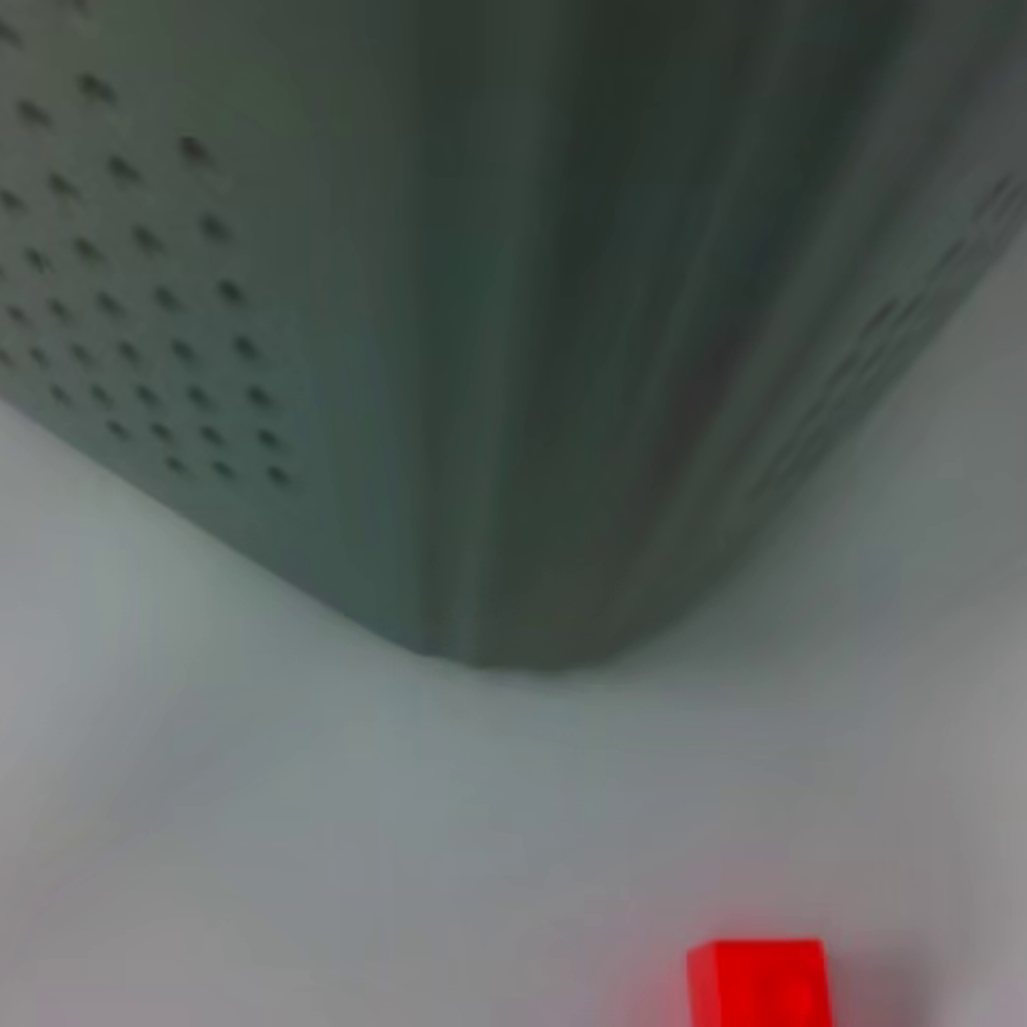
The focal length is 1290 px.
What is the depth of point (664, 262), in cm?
9.8
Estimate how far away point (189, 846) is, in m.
0.206
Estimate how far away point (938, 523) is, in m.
0.232
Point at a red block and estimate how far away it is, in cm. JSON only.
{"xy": [758, 991], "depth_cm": 18.4}
